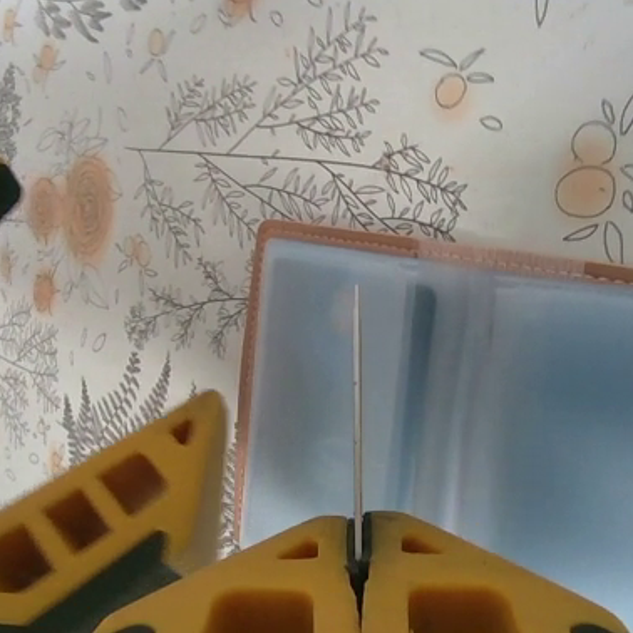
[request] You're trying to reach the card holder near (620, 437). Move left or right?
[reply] right
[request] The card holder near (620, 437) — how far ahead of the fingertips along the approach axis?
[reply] 3.7 cm
